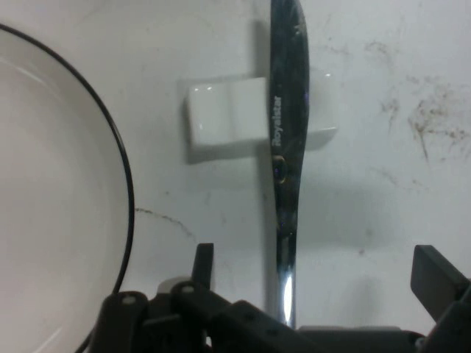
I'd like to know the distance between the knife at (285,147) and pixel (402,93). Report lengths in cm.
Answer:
7.1 cm.
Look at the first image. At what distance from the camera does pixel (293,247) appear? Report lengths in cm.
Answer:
21.5 cm.
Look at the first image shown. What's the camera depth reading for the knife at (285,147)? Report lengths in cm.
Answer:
20.9 cm.
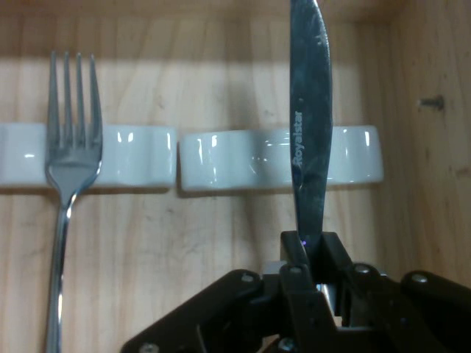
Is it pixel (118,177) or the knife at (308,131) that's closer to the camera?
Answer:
The knife at (308,131).
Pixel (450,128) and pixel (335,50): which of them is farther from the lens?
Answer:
Pixel (335,50).
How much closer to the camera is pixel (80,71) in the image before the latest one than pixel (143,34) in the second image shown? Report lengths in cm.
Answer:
3.5 cm.
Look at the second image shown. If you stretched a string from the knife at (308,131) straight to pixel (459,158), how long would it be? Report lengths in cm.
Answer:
8.8 cm.
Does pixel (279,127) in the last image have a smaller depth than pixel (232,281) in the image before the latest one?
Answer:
No.
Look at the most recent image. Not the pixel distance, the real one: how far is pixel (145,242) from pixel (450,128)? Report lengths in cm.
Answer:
16.6 cm.
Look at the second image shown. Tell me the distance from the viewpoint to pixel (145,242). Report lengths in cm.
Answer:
23.9 cm.
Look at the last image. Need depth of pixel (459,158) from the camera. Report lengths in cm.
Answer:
21.5 cm.
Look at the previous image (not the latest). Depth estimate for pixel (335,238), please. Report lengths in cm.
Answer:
22.3 cm.
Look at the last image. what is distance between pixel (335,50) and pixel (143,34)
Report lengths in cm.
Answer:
11.5 cm.
